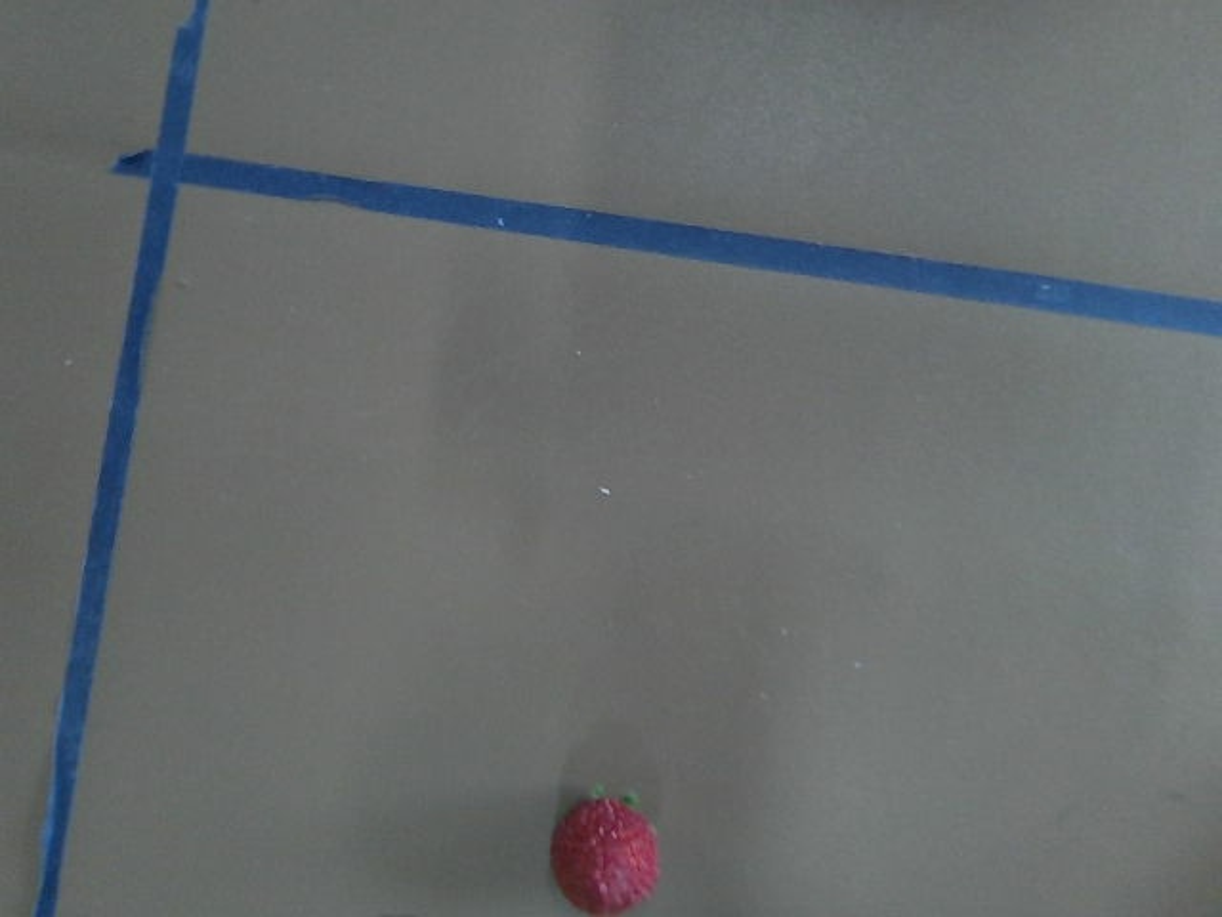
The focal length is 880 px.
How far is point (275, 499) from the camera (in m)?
0.287
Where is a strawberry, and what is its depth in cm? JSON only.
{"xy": [604, 845], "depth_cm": 25.2}
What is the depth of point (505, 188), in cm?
28.0
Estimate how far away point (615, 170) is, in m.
0.277
